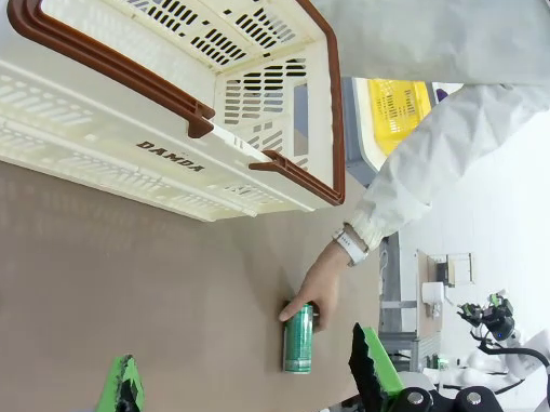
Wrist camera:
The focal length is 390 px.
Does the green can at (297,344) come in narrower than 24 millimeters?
nope
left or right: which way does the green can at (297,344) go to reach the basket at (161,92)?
left
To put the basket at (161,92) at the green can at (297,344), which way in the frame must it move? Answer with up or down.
down
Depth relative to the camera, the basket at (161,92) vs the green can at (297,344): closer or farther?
closer
